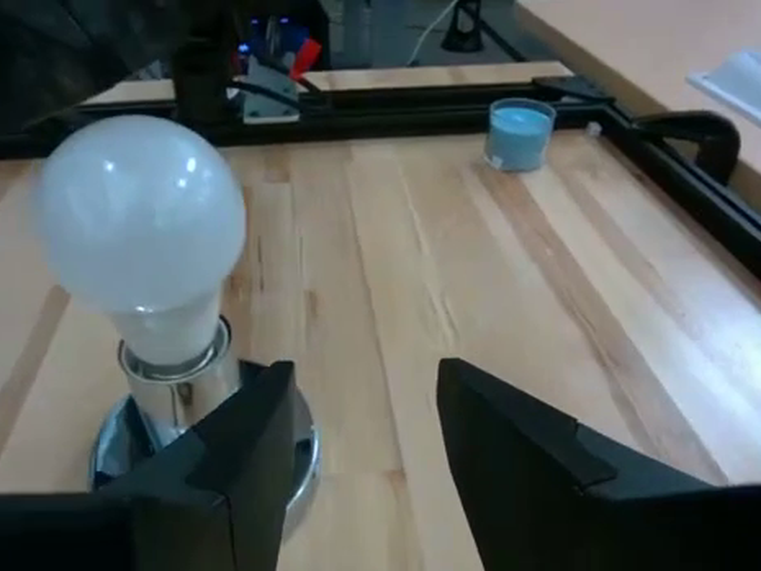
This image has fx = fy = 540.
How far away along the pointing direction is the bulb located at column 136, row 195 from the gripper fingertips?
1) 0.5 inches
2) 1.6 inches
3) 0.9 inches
2
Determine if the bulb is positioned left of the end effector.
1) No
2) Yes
2
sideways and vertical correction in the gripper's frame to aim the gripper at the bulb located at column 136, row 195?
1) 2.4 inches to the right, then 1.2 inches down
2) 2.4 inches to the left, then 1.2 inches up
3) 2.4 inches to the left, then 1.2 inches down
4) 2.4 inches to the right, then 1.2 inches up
2
